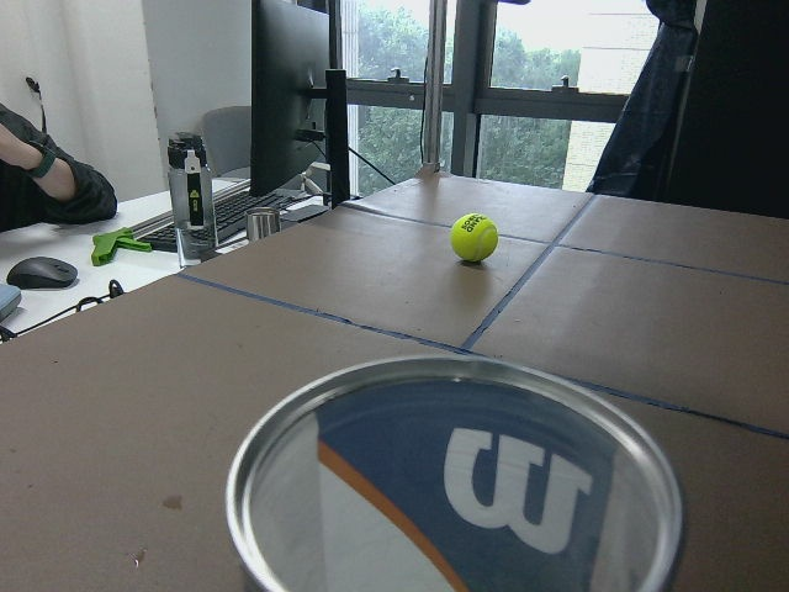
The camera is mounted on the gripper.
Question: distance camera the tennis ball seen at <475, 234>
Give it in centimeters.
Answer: around 78.0 centimeters

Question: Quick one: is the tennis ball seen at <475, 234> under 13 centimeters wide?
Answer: yes

